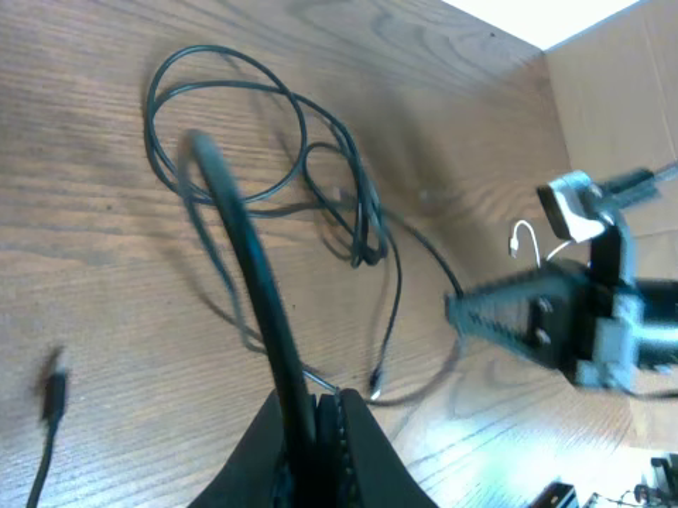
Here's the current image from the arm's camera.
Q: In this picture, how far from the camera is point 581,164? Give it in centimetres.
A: 92cm.
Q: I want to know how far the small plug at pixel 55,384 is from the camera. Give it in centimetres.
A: 27cm.
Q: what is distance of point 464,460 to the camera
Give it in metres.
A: 0.52m.
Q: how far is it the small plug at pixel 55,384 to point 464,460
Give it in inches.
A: 17in.
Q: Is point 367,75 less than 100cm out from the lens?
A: Yes.
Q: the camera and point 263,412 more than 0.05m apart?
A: Yes.
